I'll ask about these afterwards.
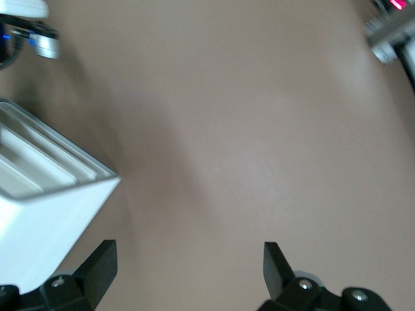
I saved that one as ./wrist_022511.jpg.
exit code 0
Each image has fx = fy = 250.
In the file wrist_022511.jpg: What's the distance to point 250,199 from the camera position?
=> Around 50.1 cm
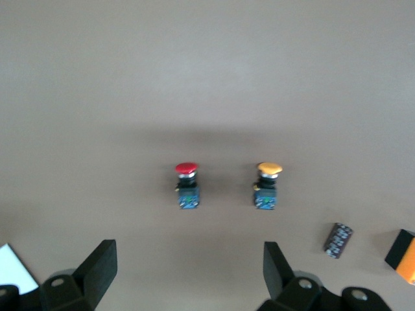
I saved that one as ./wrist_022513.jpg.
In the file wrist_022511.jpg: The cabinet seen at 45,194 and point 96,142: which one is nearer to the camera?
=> The cabinet seen at 45,194
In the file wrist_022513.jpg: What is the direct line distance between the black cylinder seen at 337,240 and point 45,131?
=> Around 57.0 cm
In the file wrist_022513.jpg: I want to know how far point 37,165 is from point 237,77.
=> Around 39.4 cm
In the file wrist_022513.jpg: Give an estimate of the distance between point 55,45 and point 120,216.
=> Around 31.9 cm
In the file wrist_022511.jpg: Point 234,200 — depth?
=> Around 50.2 cm
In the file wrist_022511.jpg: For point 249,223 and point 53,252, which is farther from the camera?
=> Point 249,223
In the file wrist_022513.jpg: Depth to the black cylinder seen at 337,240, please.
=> Around 46.8 cm
